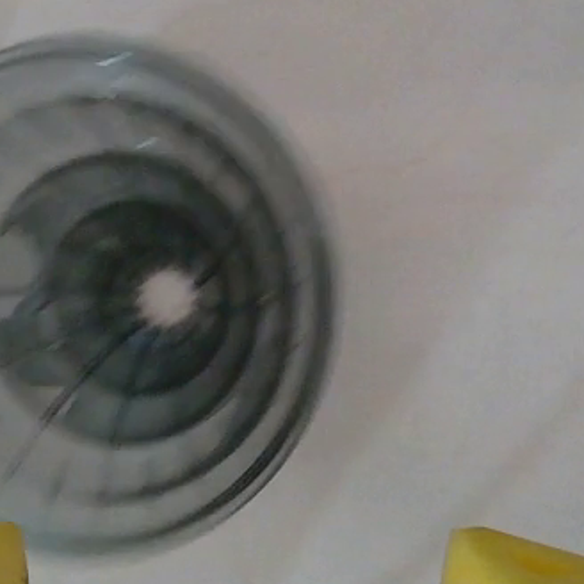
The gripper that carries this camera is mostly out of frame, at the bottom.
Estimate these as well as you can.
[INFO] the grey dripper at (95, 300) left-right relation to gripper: Left
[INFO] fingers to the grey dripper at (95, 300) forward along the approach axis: 117 millimeters
